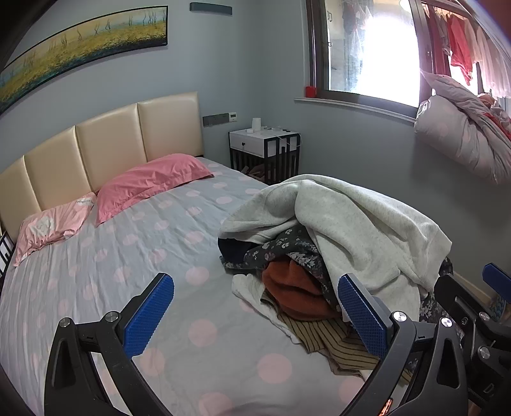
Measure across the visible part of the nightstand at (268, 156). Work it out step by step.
Real span ~ 62.3 cm
Edge pixels: (230, 157), (299, 156)
Span in the image = sqrt((299 - 230)**2 + (157 - 156)**2) = 69 px
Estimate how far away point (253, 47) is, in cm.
133.8
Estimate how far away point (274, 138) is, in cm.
138.2
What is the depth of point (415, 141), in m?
0.827
